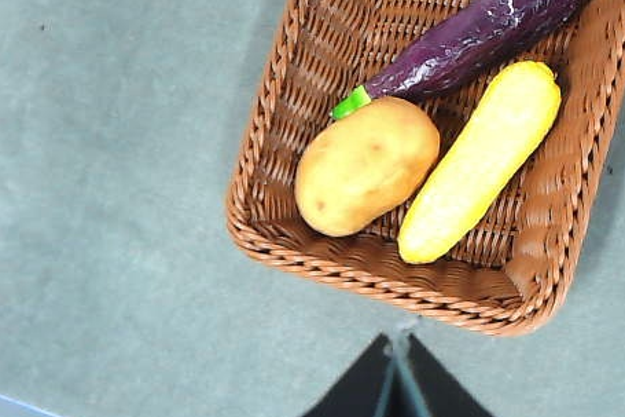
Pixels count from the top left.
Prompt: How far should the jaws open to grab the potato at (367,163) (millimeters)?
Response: Roughly 58 millimeters.

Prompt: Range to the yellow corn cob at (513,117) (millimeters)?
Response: Estimated at 344 millimeters.

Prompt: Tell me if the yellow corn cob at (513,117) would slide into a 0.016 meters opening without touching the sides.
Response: No.

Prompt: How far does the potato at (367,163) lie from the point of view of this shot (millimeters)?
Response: 337 millimeters, roughly.

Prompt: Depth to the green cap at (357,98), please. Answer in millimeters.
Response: About 374 millimeters from the camera.

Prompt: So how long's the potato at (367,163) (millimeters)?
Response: My estimate is 91 millimeters.

